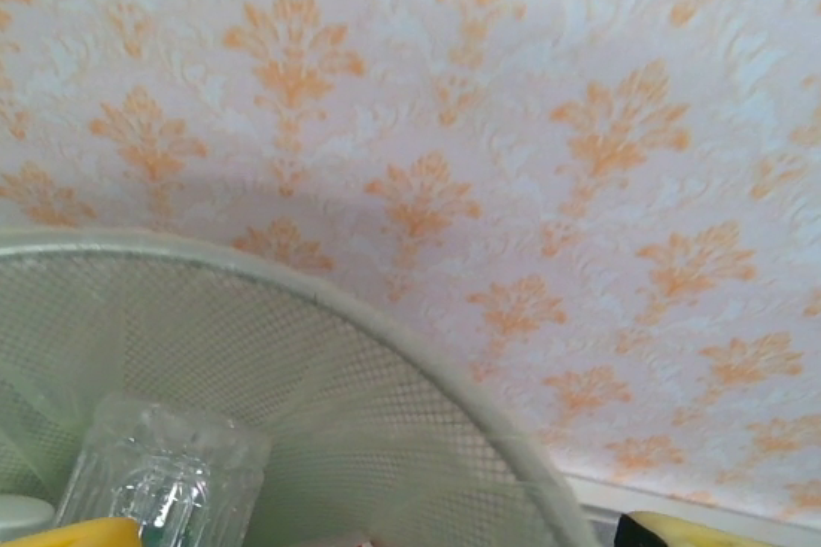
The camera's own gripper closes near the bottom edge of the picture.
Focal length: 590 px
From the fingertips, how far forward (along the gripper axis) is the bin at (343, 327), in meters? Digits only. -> 0.089
